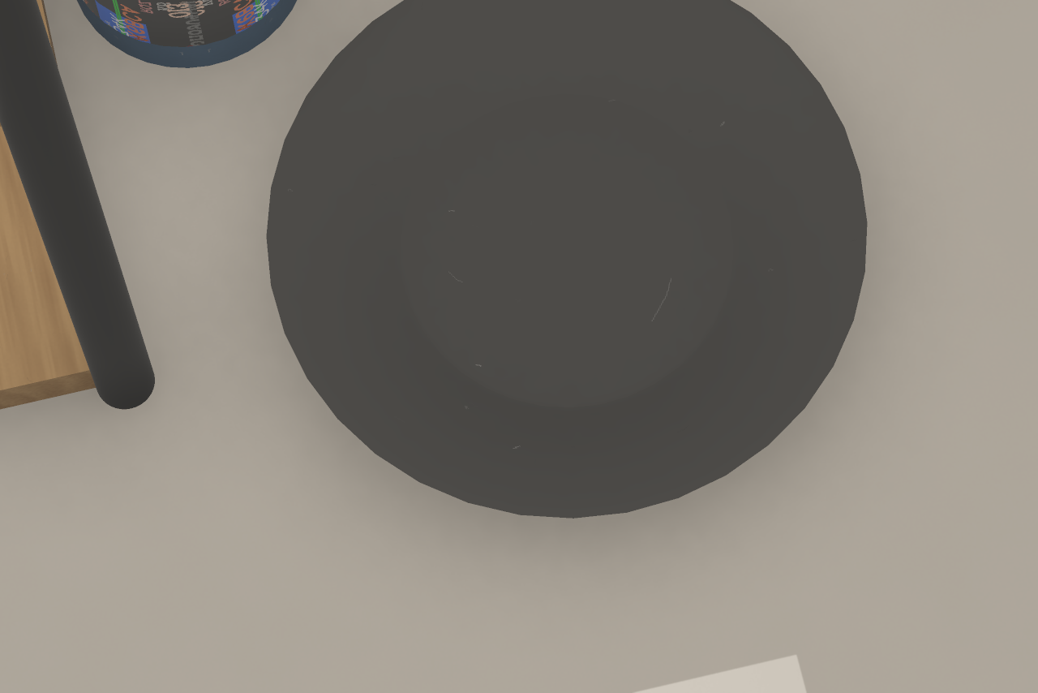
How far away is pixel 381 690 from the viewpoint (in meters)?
1.069

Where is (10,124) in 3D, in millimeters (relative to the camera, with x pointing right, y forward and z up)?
(-112, 904, 49)

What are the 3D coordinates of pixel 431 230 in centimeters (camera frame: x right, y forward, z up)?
(-2.4, 110.5, 3.1)

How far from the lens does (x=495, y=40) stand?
111.4 cm

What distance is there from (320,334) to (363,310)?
0.60 inches

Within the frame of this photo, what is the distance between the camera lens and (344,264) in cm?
109.4

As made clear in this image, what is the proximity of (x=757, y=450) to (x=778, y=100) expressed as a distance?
0.327ft

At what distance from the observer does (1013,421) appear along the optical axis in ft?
3.575

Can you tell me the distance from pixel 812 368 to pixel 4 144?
0.736 feet

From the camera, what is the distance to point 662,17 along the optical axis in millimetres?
1112

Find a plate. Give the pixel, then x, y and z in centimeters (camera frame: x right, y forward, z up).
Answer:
(567, 246), at (1.3, 110.3, 2.7)

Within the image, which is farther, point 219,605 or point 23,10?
point 219,605

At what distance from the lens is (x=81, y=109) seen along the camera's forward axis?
1122 millimetres

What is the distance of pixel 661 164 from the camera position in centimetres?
111.0

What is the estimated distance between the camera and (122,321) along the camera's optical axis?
103.6cm

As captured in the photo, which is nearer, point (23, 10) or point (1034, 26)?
point (23, 10)

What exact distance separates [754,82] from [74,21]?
188 mm
